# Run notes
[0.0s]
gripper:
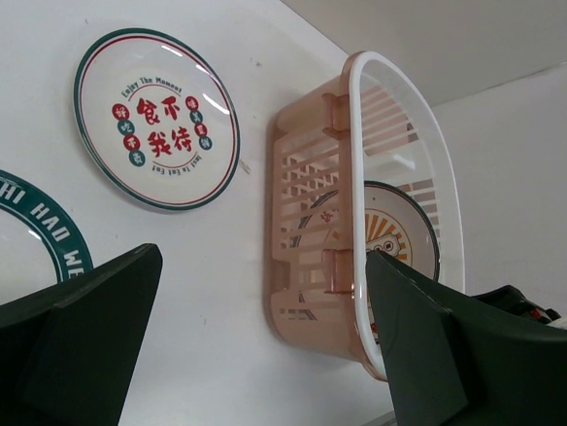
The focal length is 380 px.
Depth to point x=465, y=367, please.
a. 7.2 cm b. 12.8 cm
a
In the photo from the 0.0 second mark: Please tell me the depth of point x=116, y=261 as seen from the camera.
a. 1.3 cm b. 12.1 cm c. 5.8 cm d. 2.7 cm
b
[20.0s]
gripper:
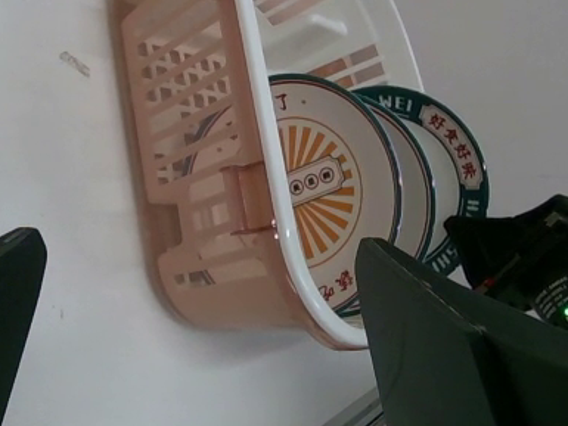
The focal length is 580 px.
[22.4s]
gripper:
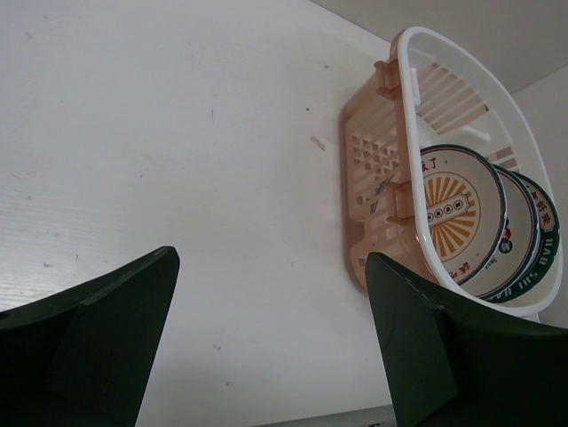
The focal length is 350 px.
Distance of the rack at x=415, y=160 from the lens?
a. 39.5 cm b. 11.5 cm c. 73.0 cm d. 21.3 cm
a
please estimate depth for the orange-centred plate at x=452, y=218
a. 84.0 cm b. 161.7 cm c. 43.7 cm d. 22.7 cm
c
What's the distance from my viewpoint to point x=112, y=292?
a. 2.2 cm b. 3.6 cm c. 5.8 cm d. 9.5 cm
d
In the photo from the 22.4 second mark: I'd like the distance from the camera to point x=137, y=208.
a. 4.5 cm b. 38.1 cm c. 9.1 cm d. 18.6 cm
b
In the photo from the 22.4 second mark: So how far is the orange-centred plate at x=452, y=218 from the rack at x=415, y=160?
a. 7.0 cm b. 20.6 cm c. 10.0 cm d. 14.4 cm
c
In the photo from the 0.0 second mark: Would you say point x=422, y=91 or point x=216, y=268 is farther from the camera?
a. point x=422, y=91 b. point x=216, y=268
a
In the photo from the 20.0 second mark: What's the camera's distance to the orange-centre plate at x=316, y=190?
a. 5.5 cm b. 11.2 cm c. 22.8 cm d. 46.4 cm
d
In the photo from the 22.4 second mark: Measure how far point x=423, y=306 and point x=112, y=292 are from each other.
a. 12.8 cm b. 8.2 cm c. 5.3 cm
b
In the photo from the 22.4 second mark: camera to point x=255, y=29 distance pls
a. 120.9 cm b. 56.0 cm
b
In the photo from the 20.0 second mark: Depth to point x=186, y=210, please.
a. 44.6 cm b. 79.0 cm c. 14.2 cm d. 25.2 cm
a
